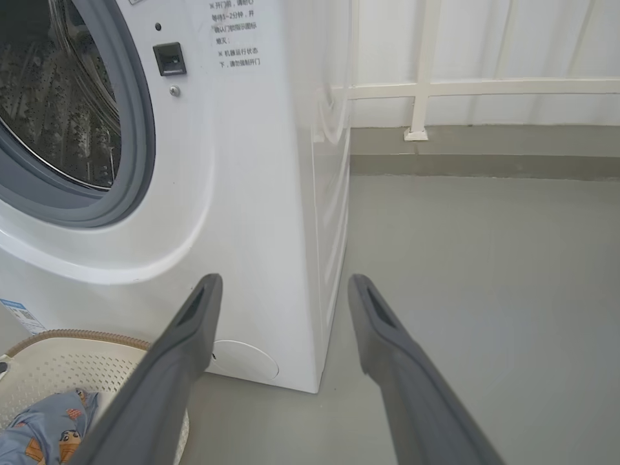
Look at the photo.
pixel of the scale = Not in frame.
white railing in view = Yes.
